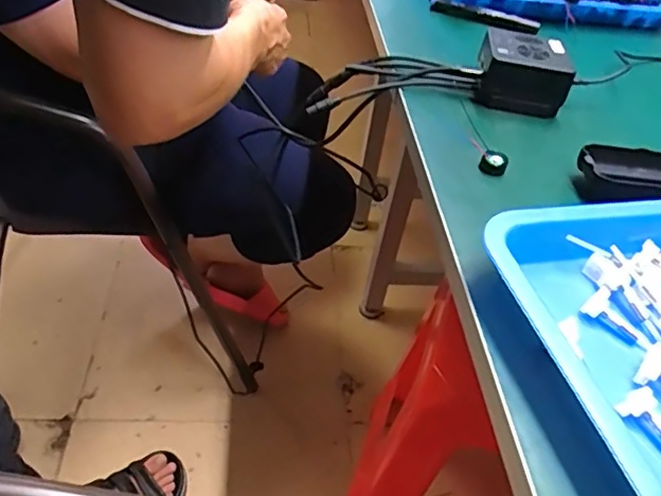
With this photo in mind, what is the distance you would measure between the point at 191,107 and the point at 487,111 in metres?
0.30

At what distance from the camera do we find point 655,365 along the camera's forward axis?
1.076 feet

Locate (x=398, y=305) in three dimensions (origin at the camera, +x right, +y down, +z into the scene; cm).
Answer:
(15.5, 13.1, 134.0)

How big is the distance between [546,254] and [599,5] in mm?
503

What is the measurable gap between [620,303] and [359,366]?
909mm

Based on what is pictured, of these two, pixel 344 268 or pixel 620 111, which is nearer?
pixel 620 111

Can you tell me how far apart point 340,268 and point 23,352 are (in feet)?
2.44

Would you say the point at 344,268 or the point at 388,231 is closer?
the point at 388,231

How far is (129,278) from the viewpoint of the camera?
1.38 meters

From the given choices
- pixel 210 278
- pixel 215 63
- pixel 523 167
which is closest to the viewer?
pixel 215 63

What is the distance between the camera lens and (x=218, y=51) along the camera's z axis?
0.37 m

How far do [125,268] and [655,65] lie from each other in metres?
1.16

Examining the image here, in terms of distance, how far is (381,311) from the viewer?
53.22 inches

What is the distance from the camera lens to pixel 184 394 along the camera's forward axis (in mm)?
1158

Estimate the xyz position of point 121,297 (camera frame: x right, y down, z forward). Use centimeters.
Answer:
(-47.8, 11.3, 134.2)

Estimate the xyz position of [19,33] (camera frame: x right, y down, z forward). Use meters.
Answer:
(-0.349, -0.240, 0.658)

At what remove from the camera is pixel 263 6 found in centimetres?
59.7

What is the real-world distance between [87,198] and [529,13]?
2.185 feet

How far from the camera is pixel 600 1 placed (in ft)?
2.43

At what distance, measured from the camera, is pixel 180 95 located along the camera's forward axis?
354mm

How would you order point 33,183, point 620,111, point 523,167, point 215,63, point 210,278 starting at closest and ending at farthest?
point 215,63 → point 523,167 → point 620,111 → point 33,183 → point 210,278

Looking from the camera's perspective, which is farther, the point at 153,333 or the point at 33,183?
the point at 153,333

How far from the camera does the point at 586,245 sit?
0.39m
